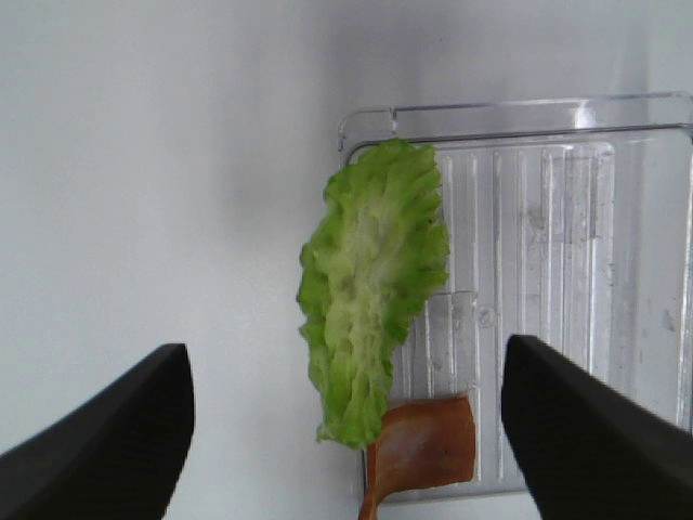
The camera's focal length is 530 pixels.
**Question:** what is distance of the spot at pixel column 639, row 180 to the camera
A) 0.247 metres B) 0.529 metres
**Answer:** A

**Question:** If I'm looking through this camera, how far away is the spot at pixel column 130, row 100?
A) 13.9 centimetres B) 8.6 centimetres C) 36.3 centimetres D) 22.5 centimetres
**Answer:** D

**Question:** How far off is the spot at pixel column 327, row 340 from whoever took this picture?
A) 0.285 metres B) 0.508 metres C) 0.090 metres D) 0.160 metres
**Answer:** D

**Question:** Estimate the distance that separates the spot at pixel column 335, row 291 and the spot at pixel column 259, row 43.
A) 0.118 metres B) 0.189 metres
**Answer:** A

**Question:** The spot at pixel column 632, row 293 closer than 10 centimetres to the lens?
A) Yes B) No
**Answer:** B

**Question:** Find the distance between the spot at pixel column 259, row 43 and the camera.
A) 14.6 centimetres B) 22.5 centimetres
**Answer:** B

